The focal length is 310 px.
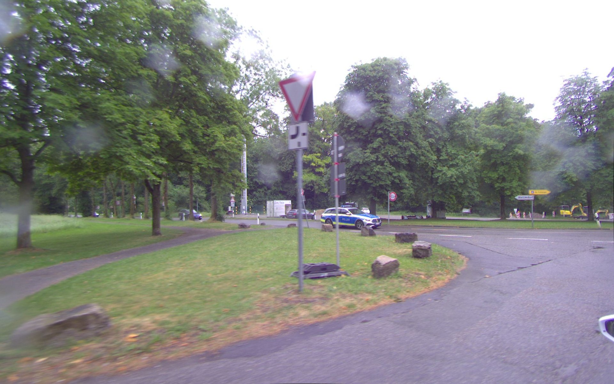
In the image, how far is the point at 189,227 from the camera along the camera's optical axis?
24967mm

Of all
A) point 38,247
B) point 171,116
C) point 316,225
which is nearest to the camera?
point 38,247

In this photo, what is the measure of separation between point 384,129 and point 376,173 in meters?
3.85

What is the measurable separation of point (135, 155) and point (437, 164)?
27108mm

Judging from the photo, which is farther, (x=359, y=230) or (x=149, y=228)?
(x=149, y=228)

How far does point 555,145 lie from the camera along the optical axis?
99.6ft

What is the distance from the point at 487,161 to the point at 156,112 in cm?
3000

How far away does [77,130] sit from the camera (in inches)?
554

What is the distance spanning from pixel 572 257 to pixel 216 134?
1742 cm

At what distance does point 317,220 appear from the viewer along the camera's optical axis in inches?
973

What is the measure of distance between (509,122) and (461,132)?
4.15m

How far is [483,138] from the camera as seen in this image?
31.3 metres

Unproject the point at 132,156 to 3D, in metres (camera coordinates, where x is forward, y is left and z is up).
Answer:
(13.08, 7.35, 1.50)

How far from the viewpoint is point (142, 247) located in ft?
43.0

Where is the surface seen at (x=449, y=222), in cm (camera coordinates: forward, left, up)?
(2530, -1122, -215)

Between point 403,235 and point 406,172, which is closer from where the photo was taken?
point 403,235

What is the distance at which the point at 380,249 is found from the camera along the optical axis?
9946mm

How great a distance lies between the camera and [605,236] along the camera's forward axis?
13.4 m

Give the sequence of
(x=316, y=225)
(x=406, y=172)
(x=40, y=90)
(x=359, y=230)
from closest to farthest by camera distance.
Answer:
(x=40, y=90) → (x=359, y=230) → (x=316, y=225) → (x=406, y=172)

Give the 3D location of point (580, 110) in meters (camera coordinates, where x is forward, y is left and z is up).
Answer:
(29.38, -25.33, 7.50)

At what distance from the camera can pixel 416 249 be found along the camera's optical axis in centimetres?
884

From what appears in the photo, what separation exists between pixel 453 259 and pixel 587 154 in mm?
29512

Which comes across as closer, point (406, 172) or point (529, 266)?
point (529, 266)
